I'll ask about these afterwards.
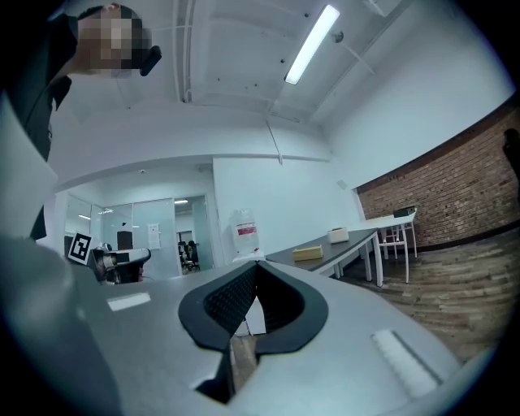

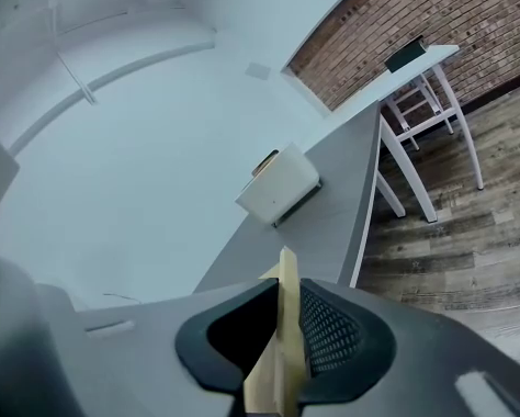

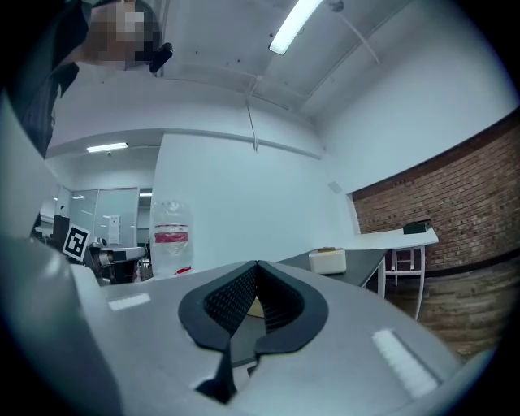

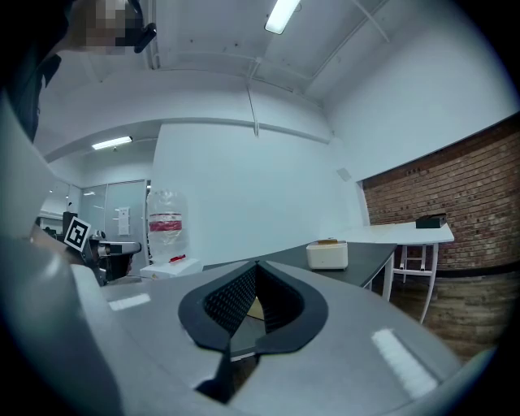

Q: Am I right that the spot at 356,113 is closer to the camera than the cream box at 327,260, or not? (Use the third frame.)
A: no
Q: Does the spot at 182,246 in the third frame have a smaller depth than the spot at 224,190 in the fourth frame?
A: yes
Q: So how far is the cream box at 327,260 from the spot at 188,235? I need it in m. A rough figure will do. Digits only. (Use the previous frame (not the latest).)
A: 0.8
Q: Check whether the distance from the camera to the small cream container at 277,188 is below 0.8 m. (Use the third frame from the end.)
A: yes
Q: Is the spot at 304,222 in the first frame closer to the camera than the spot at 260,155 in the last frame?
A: no
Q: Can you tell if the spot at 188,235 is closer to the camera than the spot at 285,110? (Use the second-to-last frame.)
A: yes
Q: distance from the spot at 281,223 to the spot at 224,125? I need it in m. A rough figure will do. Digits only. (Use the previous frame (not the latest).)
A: 1.3
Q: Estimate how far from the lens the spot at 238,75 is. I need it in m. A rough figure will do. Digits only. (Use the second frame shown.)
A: 1.3
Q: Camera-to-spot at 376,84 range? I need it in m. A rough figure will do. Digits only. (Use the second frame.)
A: 0.7
